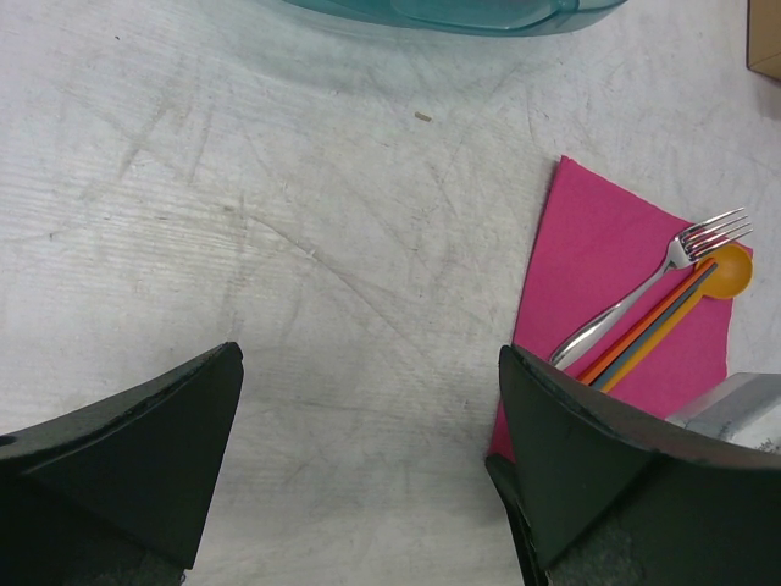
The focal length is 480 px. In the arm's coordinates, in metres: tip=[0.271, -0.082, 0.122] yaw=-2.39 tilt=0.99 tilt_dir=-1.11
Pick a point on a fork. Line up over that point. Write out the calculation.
Fork: pixel (705, 237)
Going straight down, the gripper lands at: (296, 339)
Offset right in the image ≈ 0.305 m
Offset up in the image ≈ 0.074 m
Image right, in the arm's axes = (cos(yaw), sin(yaw)) = (cos(-2.39), sin(-2.39)) = (-0.731, -0.683)
Image up, in the arm's axes = (-sin(yaw), cos(yaw)) = (0.683, -0.731)
Move = offset right · image right + offset up · image up = 0.305 · (-0.731, -0.683) + 0.074 · (0.683, -0.731) = (-0.172, -0.262) m
Goal = tip + move = (0.271, -0.082) + (-0.172, -0.262) = (0.099, -0.344) m
Length of the move = √((-0.172)² + (-0.262)²) = 0.313 m
Lined up before the move (within 0.02 m)? 0.313 ≥ 0.02, so no
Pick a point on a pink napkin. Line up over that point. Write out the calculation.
Pink napkin: pixel (603, 238)
Going straight down, the gripper lands at: (296, 339)
Offset right in the image ≈ 0.209 m
Offset up in the image ≈ 0.067 m
Image right, in the arm's axes = (cos(yaw), sin(yaw)) = (cos(-2.39), sin(-2.39)) = (-0.731, -0.683)
Image up, in the arm's axes = (-sin(yaw), cos(yaw)) = (0.683, -0.731)
Move = offset right · image right + offset up · image up = 0.209 · (-0.731, -0.683) + 0.067 · (0.683, -0.731) = (-0.107, -0.192) m
Goal = tip + move = (0.271, -0.082) + (-0.107, -0.192) = (0.164, -0.274) m
Length of the move = √((-0.107)² + (-0.192)²) = 0.220 m
Lined up before the move (within 0.02 m)? 0.220 ≥ 0.02, so no
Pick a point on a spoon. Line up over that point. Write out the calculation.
Spoon: pixel (727, 281)
Going straight down, the gripper lands at: (296, 339)
Offset right in the image ≈ 0.326 m
Offset up in the image ≈ 0.041 m
Image right, in the arm's axes = (cos(yaw), sin(yaw)) = (cos(-2.39), sin(-2.39)) = (-0.731, -0.683)
Image up, in the arm's axes = (-sin(yaw), cos(yaw)) = (0.683, -0.731)
Move = offset right · image right + offset up · image up = 0.326 · (-0.731, -0.683) + 0.041 · (0.683, -0.731) = (-0.210, -0.253) m
Goal = tip + move = (0.271, -0.082) + (-0.210, -0.253) = (0.061, -0.335) m
Length of the move = √((-0.210)² + (-0.253)²) = 0.329 m
Lined up before the move (within 0.02 m)? 0.329 ≥ 0.02, so no
